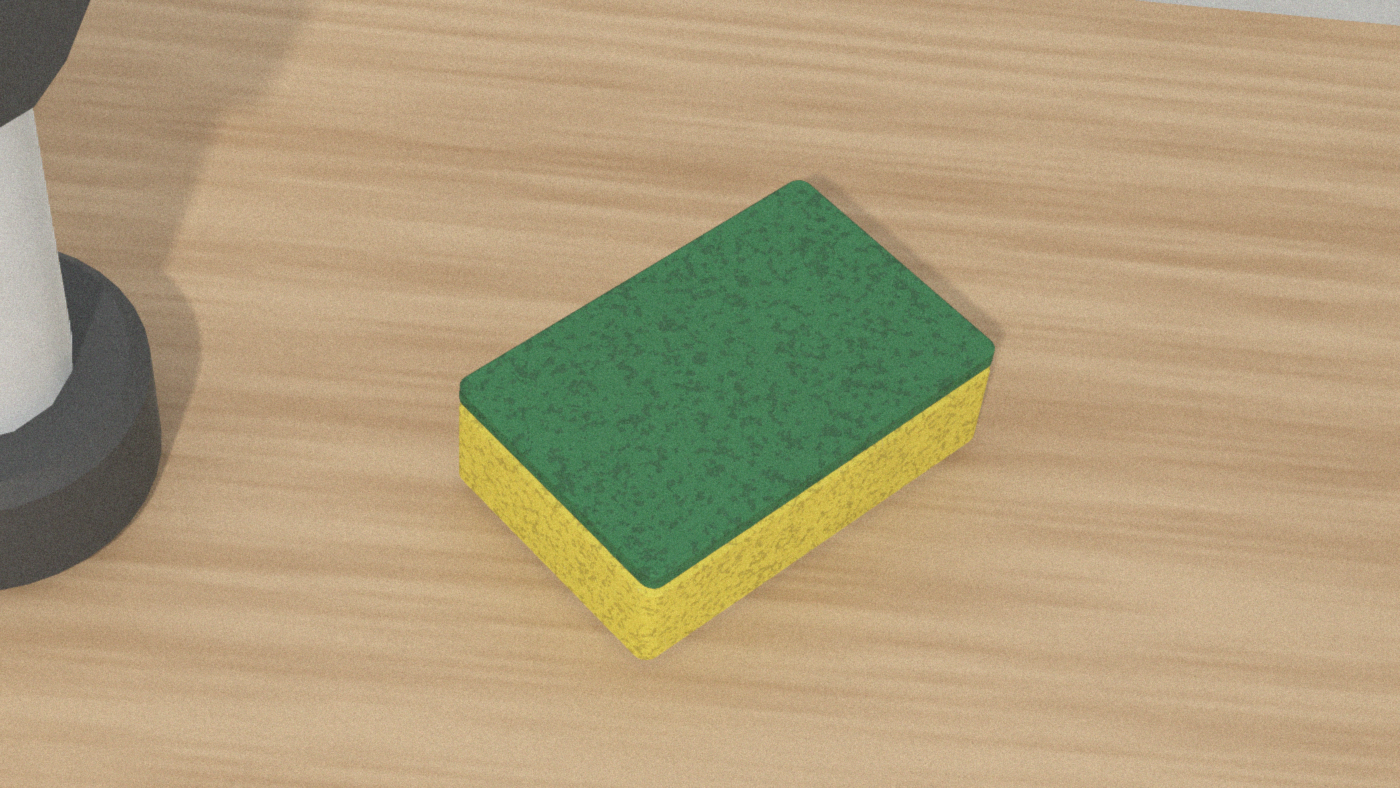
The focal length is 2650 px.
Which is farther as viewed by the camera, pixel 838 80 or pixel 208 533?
pixel 838 80

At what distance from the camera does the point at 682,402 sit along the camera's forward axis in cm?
56.2

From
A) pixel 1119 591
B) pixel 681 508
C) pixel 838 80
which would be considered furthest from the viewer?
pixel 838 80

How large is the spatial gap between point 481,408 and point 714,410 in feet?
0.16

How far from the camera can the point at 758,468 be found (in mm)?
553

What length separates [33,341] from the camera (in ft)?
1.74

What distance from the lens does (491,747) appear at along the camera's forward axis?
54.5cm

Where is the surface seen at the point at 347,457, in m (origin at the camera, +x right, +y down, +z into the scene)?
(-0.078, 0.014, 0.588)

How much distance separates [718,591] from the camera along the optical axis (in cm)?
55.9

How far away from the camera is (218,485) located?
0.58 m

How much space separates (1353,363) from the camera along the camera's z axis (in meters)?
0.63

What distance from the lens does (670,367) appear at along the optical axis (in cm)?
56.8

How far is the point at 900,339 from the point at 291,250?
0.490ft

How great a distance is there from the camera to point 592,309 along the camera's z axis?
577 mm

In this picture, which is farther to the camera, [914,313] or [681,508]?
[914,313]

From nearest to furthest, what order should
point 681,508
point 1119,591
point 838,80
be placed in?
point 681,508 → point 1119,591 → point 838,80

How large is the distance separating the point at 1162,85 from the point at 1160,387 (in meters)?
0.10

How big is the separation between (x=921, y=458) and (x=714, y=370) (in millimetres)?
54

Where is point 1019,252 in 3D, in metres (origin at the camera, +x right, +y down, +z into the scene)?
(0.077, -0.034, 0.642)

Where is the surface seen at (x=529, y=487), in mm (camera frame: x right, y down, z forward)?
(-36, 20, 558)

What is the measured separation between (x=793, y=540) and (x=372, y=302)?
4.72 inches
